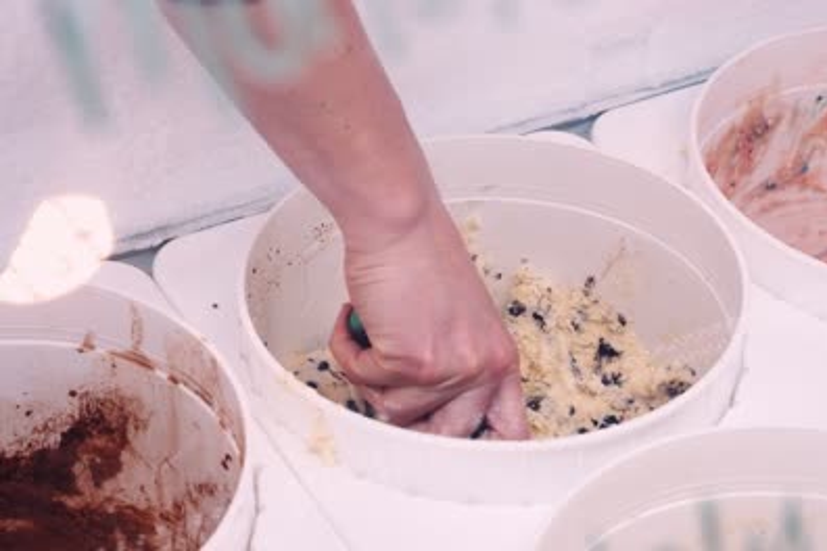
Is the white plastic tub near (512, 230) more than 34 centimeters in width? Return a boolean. false
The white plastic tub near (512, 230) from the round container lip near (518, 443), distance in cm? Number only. 23.3
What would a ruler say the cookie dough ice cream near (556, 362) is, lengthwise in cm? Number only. 21.2
